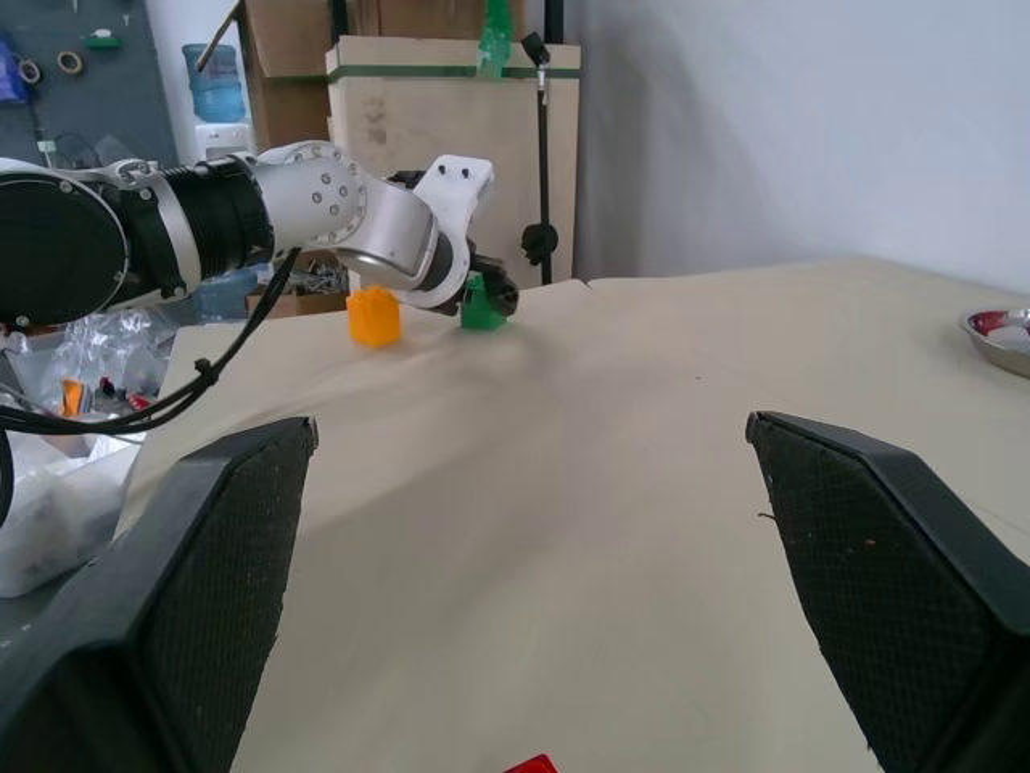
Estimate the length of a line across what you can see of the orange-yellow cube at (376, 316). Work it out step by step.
Physical span ≈ 4.4 cm
Endpoints: (348, 316), (399, 316)
Span in pixels = 399 - 348 = 51 px
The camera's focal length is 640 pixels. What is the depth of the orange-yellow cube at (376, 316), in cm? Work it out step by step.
Distance from the camera = focal length · physical span / span in pixels = 640 · 4.4 / 51 = 55.2 cm
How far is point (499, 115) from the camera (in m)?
1.08
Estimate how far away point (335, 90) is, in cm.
102.5
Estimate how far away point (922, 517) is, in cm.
6.6
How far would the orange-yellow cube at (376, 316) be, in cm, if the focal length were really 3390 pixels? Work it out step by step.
Distance from the camera = focal length · physical span / span in pixels = 3390 · 4.4 / 51 = 292.5 cm
